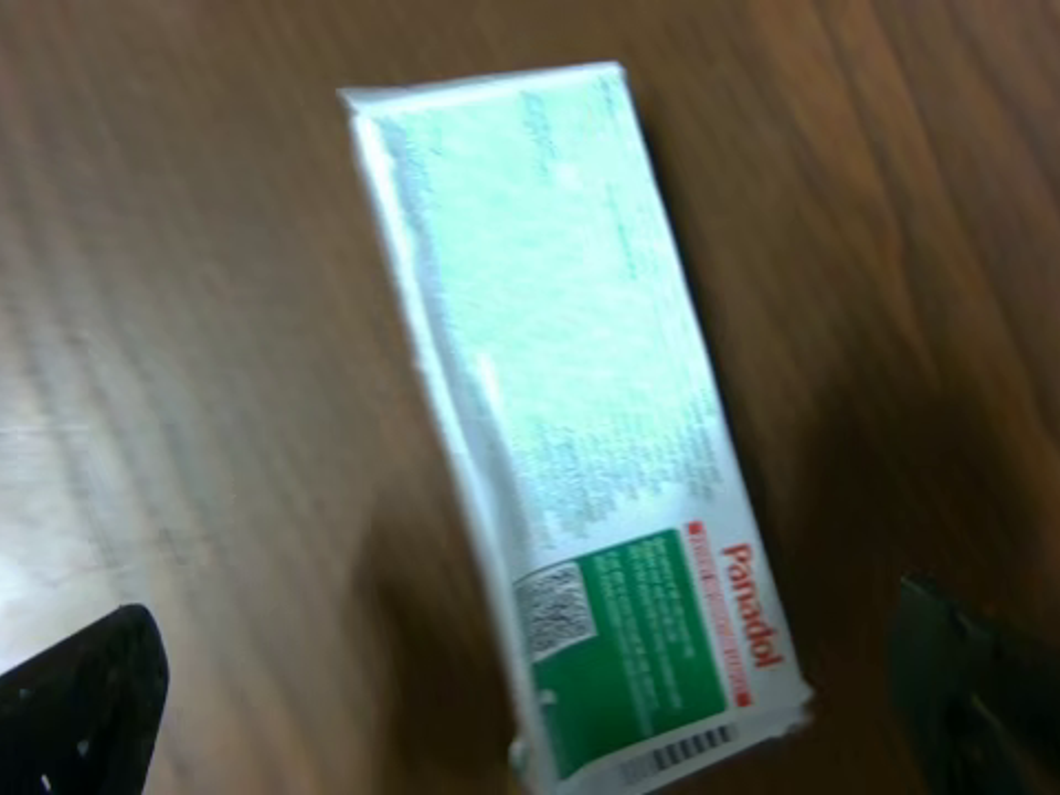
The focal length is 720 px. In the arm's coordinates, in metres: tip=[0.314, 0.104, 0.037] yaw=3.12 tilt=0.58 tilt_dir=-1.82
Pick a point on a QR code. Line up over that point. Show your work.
QR code: pixel (559, 619)
Spot straight below the gripper: (469, 601)
Offset right in the picture ≈ 0.013 m
Offset up in the picture ≈ 0.001 m
Picture right, in the arm's axes = (cos(yaw), sin(yaw)) = (cos(3.12), sin(3.12)) = (-1.000, 0.022)
Picture up, in the arm's axes = (-sin(yaw), cos(yaw)) = (-0.022, -1.000)
Move = offset right * picture right + offset up * picture up = 0.013 * (-1.000, 0.022) + 0.001 * (-0.022, -1.000) = (-0.013, -0.001) m
Target = tip + move = (0.314, 0.104) + (-0.013, -0.001) = (0.301, 0.103) m
Distance to move = sqrt((-0.013)^2 + (-0.001)^2) = 0.013 m
Lined up already (within 0.02 m)? 0.013 < 0.02, so yes
